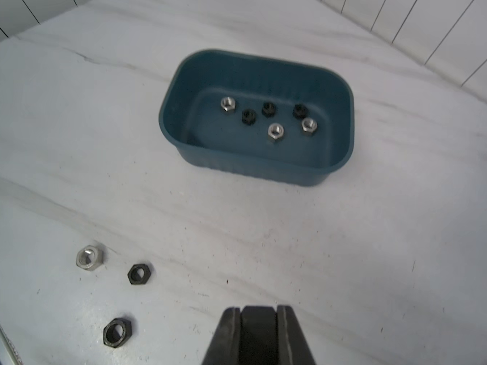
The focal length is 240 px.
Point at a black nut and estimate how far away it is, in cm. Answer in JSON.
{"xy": [119, 330], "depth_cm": 26.0}
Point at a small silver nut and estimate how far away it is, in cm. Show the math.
Location: (90, 256)
Endpoints: (76, 258), (102, 258)
Apparent size = 102 − 76 = 26 px
True size ≈ 3.0 cm
Depth = focal length × true size / apparent size = 240 × 3.0 / 26 = 27.7 cm
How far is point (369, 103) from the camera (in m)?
0.425
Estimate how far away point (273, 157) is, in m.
0.362
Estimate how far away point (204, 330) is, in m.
0.265
